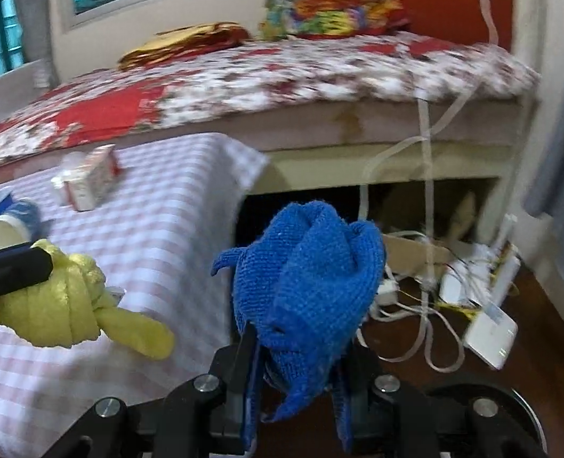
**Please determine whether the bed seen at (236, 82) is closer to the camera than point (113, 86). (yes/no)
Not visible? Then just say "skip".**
Yes

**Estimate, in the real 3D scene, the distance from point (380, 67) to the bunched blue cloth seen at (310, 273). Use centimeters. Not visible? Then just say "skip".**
58.9 cm

